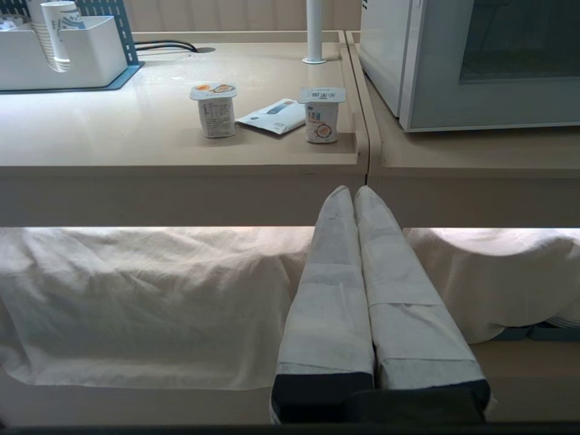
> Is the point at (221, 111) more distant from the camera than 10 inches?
Yep.
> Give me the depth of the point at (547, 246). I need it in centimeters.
71 centimeters.
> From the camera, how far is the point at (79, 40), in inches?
28 inches.
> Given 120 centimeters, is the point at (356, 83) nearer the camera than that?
Yep.
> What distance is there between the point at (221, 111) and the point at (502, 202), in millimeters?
397 millimeters.
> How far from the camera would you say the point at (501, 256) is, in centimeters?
71 centimeters.
